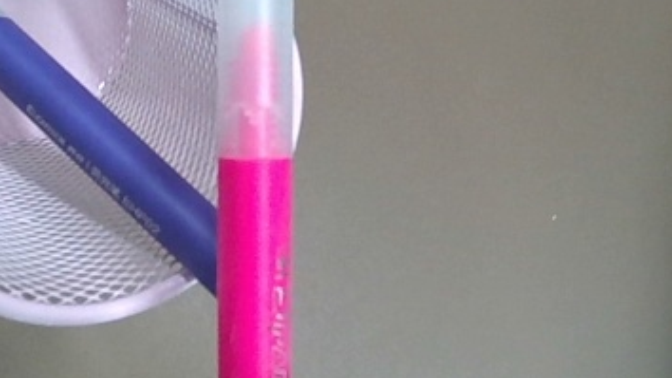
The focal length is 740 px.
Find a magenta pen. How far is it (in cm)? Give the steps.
Position in the image: (251, 4)
Edges: (217, 296), (291, 296)
Size in the image = 291 - 217 = 74 px
Physical size ≈ 1.4 cm
Distance from the camera = focal length · physical size / size in the image = 740 · 1.4 / 74 = 14.0 cm
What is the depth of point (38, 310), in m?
0.159
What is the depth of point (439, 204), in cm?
39.3
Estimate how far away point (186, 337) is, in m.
0.325
